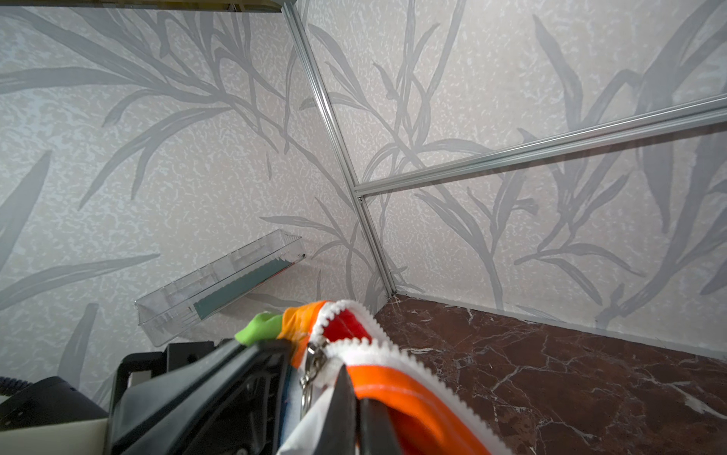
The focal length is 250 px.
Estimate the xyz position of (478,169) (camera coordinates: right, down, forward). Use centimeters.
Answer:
(28.0, -12.7, 57.8)

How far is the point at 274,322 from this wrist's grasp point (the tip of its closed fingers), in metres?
0.036

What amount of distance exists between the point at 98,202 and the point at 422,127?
72.8 cm

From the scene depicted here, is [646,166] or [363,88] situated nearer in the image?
[646,166]

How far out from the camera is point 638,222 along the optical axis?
45.3 centimetres

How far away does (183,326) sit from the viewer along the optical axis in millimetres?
578

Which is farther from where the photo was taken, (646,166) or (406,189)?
(406,189)

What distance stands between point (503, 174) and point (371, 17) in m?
0.473

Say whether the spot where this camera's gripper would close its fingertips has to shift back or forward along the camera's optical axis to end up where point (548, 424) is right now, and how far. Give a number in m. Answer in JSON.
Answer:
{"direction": "forward", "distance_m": 0.335}

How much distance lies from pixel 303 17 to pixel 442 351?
0.964m

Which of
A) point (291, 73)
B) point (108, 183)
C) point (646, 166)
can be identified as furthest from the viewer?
point (291, 73)

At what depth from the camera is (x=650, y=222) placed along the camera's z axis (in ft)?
1.452

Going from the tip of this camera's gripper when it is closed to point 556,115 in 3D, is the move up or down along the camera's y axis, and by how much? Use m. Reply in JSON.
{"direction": "up", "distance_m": 0.246}

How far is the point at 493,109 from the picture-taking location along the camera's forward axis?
534 mm

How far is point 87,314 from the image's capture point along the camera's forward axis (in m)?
0.500

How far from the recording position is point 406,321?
794 millimetres

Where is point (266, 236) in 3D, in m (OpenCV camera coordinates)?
(-0.247, 0.018, 0.722)

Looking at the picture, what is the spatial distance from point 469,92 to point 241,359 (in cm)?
62.9

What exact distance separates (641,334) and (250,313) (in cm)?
87.3

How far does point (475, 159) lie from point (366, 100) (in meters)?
0.351

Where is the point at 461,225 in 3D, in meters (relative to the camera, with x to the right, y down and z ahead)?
(0.293, -0.010, 0.696)

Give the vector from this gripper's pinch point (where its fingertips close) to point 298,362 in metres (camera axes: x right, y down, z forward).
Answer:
(-0.022, 0.002, 0.014)

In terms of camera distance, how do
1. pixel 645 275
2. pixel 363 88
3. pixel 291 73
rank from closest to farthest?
pixel 645 275 → pixel 363 88 → pixel 291 73

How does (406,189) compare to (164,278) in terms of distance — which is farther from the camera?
(406,189)

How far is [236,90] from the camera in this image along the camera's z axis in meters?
0.682

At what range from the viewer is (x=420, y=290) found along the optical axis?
0.917 meters

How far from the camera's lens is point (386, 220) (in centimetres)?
88.3
